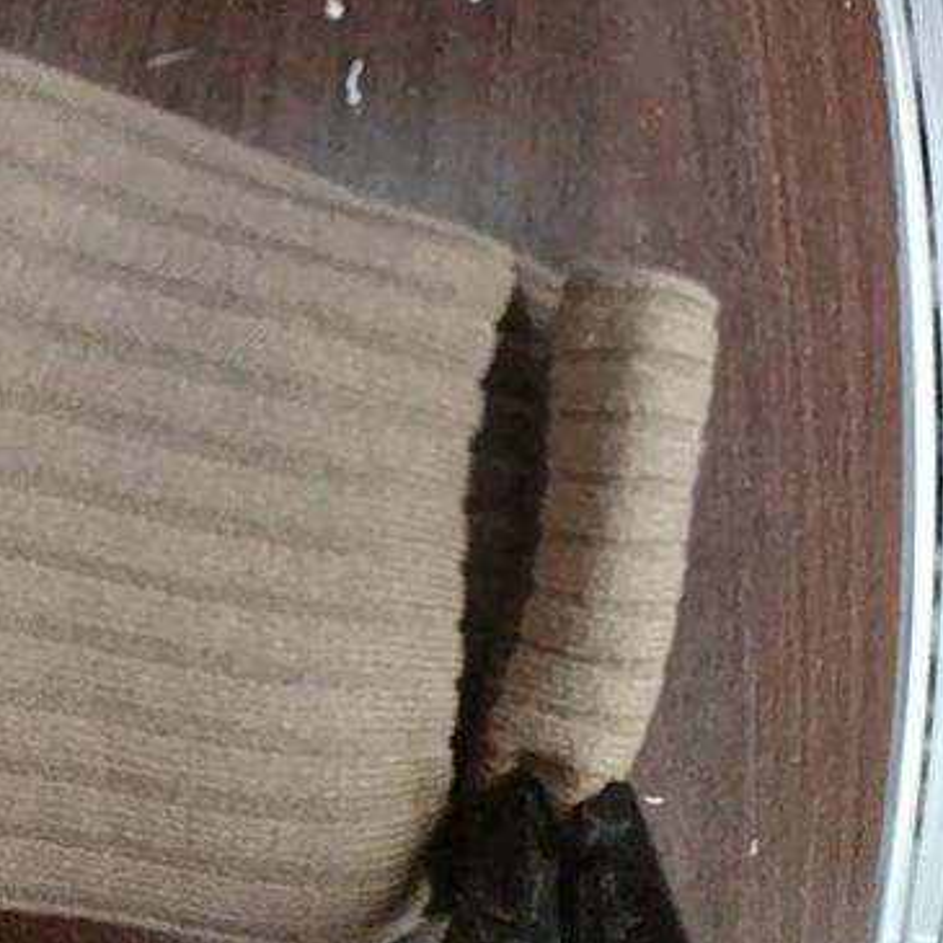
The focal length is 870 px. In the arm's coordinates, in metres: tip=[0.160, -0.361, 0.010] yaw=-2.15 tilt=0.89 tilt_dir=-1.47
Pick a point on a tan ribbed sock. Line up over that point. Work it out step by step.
Tan ribbed sock: at (107, 435)
Going straight down, the gripper lands at: (509, 798)
Gap right in the picture ≈ -0.050 m
Gap up in the picture ≈ 0.045 m
Picture right, in the arm's axes = (cos(yaw), sin(yaw)) = (cos(-2.15), sin(-2.15)) = (-0.547, -0.837)
Picture up, in the arm's axes = (-sin(yaw), cos(yaw)) = (0.837, -0.547)
Move = gap right × picture right + gap up × picture up = -0.050 × (-0.547, -0.837) + 0.045 × (0.837, -0.547) = (0.065, 0.017) m
Goal = tip + move = (0.160, -0.361) + (0.065, 0.017) = (0.225, -0.344) m
Distance to move = √(0.065² + 0.017²) = 0.067 m
Already lined up (within 0.02 m)? 0.067 ≥ 0.02, so no
